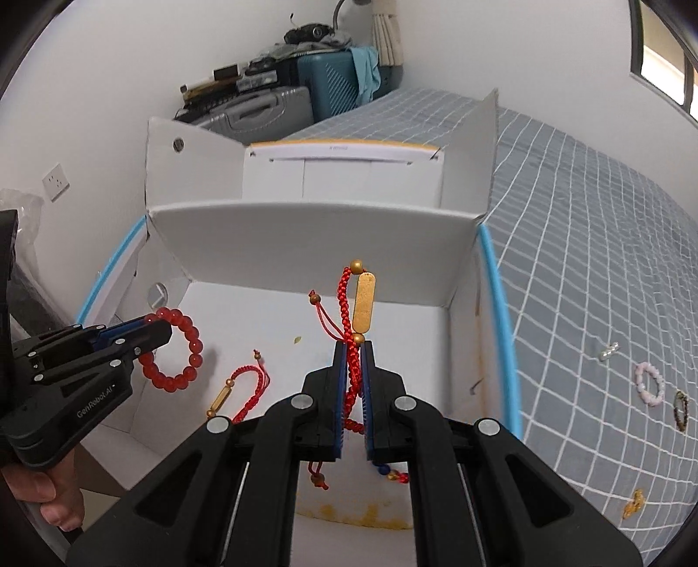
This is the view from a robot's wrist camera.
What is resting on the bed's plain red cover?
The bed's cover is not plain red but grey with a grid of white lines, and a few small pieces of jewellery rest on it.
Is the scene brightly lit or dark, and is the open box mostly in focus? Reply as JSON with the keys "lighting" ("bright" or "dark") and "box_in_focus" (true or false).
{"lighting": "bright", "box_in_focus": true}
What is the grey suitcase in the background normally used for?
Carrying belongings when travelling
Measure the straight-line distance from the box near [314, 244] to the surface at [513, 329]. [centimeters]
roughly 22.7 centimeters
